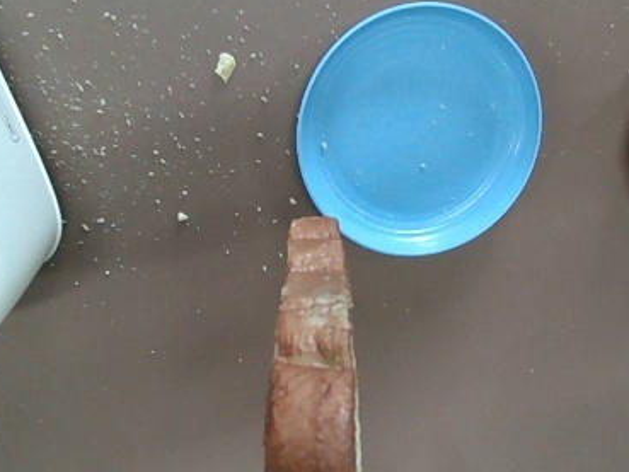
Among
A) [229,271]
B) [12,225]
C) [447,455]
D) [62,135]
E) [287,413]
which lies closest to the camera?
[287,413]

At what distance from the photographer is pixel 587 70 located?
540mm

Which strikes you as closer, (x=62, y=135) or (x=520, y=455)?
(x=62, y=135)

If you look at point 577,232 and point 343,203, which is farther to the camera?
point 577,232

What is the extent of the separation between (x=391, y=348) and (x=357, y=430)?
0.472m

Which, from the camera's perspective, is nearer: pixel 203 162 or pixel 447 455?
pixel 203 162

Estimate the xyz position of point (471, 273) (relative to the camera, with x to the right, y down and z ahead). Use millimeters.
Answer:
(142, 34, 589)

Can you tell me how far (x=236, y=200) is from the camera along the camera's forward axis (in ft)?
1.761

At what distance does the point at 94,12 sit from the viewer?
18.81 inches

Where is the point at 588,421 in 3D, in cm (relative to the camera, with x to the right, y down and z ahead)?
(29.0, 19.6, 66.8)

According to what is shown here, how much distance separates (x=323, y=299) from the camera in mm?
162

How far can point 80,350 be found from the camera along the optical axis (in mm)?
563

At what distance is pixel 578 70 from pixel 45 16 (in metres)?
0.408

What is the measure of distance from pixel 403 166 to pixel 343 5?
0.131m

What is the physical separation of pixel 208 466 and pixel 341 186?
29.7cm

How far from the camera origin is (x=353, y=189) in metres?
0.540

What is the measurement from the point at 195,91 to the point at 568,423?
494mm

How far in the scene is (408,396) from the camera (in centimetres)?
62.5

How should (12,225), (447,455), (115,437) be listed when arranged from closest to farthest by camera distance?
(12,225)
(115,437)
(447,455)

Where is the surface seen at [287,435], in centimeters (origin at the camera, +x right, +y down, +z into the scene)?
(-0.5, 3.9, 12.7)

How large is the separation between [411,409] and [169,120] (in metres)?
0.348

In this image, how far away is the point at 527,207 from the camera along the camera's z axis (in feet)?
1.883

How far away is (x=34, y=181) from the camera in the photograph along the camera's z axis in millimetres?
467
